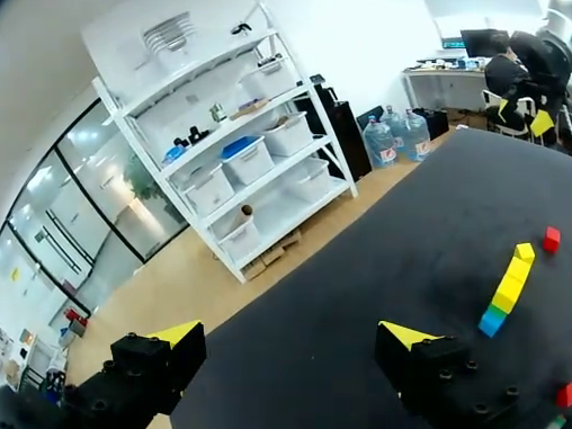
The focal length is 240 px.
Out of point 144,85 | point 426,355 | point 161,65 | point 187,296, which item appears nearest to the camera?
point 426,355

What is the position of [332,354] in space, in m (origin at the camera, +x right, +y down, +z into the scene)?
(0.070, 0.207, 0.304)

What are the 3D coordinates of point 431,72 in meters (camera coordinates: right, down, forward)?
(1.506, -1.548, 1.819)

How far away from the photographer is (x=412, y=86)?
228.7cm

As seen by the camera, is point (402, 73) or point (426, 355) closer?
point (426, 355)

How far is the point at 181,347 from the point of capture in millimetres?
78

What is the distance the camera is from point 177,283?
2.054 metres

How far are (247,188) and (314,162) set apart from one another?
23.66 inches

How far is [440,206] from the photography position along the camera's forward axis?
433 mm

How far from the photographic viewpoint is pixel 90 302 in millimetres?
2499

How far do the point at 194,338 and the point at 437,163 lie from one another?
0.686 metres

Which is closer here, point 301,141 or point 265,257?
point 301,141

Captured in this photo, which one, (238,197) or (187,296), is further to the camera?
(187,296)

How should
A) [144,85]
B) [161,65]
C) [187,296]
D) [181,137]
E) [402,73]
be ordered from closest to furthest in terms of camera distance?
[161,65] < [144,85] < [181,137] < [187,296] < [402,73]

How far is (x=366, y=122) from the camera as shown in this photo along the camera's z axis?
2113mm

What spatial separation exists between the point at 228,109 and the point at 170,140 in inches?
19.38

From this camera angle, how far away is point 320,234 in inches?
66.88

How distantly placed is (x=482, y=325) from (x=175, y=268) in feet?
8.457

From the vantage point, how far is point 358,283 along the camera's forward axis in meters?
0.390

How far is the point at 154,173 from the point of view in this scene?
120.2 cm

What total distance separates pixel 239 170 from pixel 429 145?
5.242ft

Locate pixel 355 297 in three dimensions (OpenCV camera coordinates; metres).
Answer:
(0.117, 0.138, 0.369)

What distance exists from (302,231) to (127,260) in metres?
2.525
